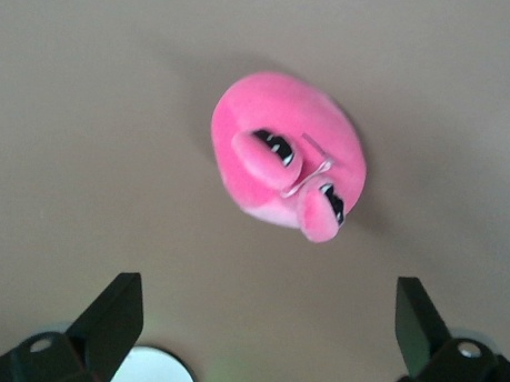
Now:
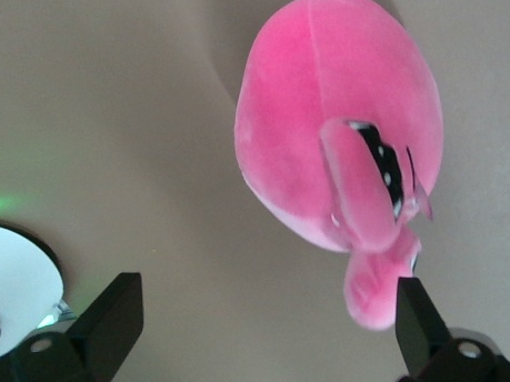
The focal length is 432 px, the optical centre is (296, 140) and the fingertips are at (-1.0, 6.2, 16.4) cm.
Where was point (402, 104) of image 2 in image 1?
[289, 113]
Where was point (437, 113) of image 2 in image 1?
[327, 110]
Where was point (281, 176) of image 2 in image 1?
[246, 186]
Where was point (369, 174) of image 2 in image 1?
[260, 149]
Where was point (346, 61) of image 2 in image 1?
[252, 106]
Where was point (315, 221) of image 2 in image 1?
[275, 202]
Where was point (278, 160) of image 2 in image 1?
[240, 178]
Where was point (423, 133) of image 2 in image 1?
[313, 123]
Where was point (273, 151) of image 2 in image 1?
[236, 175]
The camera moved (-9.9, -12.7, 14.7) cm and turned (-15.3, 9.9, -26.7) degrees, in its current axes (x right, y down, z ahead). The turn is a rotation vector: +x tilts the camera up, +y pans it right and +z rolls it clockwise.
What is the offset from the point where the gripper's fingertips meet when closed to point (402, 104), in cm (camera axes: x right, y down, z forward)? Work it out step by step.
Same point in image 1: (289, 113)
Lens distortion: small
With the camera's turn undone = (289, 113) rotated by (15.3, -9.9, 26.7) degrees = (255, -23)
Shift in x = 255 − 402 = -147 px
Pixels from centre = 255 − 296 = -41 px
Depth = (focal length × move right − pixels from centre × move ahead) ÷ shift = (432 × (-9.9) − (-41) × 14.7) ÷ (-147) = (-4276.8 − (-602.7)) ÷ (-147) = -3674.1 ÷ (-147) = 25.0 cm
Right of the camera = (x − centre x) × depth ÷ focal length = (402 − 296) × 25.0 ÷ 432 = 6.1 cm
Down from the camera = (y − centre y) × depth ÷ focal length = (104 − 140) × 25.0 ÷ 432 = -2.1 cm
From the fingertips = (right, down, depth) − fingertips = (6.1, -2.1, 25.0) − (-1.0, 6.2, 16.4) = (7.1, -8.3, 8.6) cm
Between the fingers? no
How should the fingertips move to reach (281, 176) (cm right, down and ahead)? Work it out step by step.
Same point in image 1: (246, 186)
Lens distortion: small
With the camera's turn undone = (246, 186) rotated by (15.3, -9.9, 26.7) degrees = (180, 26)
Shift in y = 26 − 176 = -150 px
Pixels from centre = 26 − 140 = -114 px
Depth = (focal length × move down − pixels from centre × move ahead) ÷ shift = (432 × (-12.7) − (-114) × 14.7) ÷ (-150) = (-5486.4 − (-1675.8)) ÷ (-150) = -3810.6 ÷ (-150) = 25.4 cm
Right of the camera = (x − centre x) × depth ÷ focal length = (281 − 296) × 25.4 ÷ 432 = -0.9 cm
Down from the camera = (y − centre y) × depth ÷ focal length = (176 − 140) × 25.4 ÷ 432 = 2.1 cm
From the fingertips = (right, down, depth) − fingertips = (-0.9, 2.1, 25.4) − (-1.0, 6.2, 16.4) = (0.1, -4.1, 9.0) cm
Between the fingers? no
